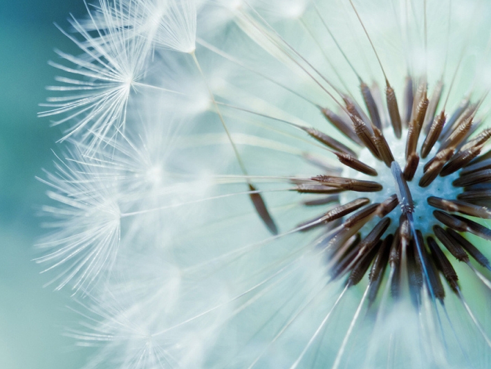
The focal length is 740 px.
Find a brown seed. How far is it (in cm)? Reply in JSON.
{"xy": [335, 184], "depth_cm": 3.9}
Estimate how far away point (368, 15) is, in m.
0.043
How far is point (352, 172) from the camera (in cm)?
4.0
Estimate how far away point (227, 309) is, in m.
0.042
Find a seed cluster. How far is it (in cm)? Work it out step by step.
Position in the image: (412, 180)
Edge pixels: (371, 304), (442, 84)
Size in pixels = √((442 - 371)² + (304 - 84)²) = 231 px
Real size ≈ 1.2 cm
Depth = focal length · real size / size in pixels = 740 · 1.2 / 231 = 3.8 cm
